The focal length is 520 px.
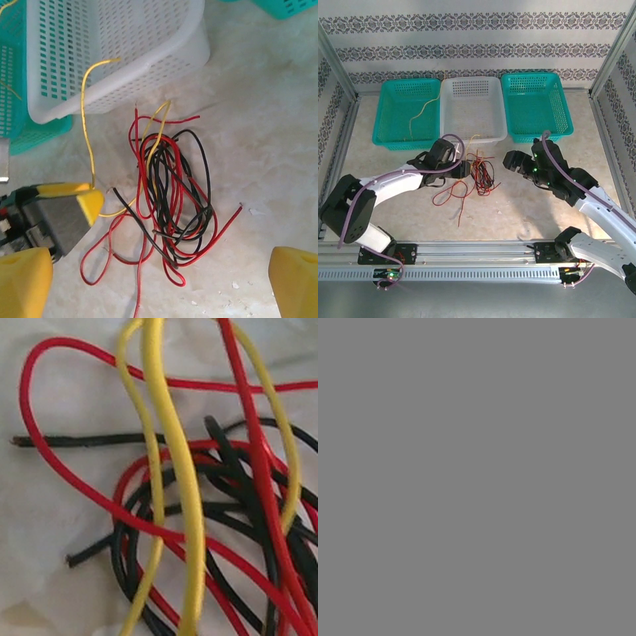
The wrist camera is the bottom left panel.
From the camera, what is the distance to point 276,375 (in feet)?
0.686

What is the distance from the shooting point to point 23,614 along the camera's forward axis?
0.151 m

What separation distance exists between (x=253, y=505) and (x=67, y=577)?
62 mm

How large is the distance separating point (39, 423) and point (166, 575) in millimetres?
63

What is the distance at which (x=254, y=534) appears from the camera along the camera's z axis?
0.543ft

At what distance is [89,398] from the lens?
176mm

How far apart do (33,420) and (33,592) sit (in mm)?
52

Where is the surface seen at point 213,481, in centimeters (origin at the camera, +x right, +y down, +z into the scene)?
(1.9, 0.2, 18.0)

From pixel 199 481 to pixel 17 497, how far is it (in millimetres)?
62

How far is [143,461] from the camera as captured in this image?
0.177 m

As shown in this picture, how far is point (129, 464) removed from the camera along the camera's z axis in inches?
6.93

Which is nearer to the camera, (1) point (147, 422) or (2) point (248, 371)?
(1) point (147, 422)

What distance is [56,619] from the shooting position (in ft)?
0.507

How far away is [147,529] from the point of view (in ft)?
0.495

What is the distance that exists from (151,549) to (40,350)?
0.235 feet

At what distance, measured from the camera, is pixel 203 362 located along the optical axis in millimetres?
197

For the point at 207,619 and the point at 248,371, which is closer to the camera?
the point at 207,619

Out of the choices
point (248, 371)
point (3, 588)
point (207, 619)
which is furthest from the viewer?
point (248, 371)

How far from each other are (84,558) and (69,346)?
2.71 inches

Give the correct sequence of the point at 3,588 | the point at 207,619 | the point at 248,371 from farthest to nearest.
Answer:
1. the point at 248,371
2. the point at 207,619
3. the point at 3,588

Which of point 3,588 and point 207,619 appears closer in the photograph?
point 3,588

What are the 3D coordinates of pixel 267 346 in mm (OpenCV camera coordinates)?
(43, -51, 211)

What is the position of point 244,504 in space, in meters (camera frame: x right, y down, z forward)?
(0.028, 0.009, 0.169)
